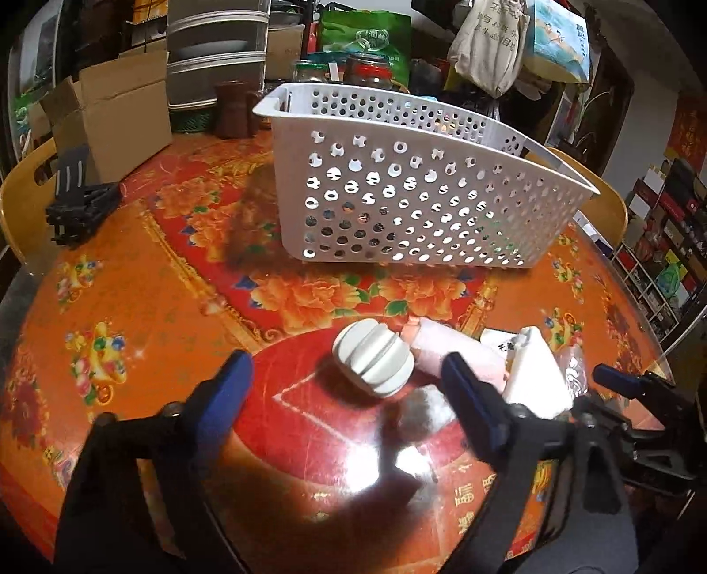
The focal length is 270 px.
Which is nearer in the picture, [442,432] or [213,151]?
[442,432]

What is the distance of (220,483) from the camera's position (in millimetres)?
103

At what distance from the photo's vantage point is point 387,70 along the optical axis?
47.5 cm

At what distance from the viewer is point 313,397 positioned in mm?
149

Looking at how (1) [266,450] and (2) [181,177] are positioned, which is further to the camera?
(2) [181,177]

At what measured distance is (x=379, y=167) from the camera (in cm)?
14.6

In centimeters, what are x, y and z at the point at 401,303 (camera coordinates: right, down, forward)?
(4.3, 1.8, 20.7)

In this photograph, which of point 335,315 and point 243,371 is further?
point 335,315

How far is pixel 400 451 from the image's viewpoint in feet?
0.428

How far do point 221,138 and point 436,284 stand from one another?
457mm

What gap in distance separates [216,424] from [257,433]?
0.211ft

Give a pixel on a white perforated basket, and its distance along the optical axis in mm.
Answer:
[411,194], 162 mm

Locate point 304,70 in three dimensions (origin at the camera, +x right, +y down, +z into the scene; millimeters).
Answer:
(-74, -372, 374)

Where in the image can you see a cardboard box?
(115,115)

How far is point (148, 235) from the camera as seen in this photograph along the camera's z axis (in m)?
0.224

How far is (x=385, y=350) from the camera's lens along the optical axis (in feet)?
0.422

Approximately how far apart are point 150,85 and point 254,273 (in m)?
0.414

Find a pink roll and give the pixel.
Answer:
(465,348)

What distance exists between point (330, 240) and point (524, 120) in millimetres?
1105

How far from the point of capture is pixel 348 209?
0.172 metres
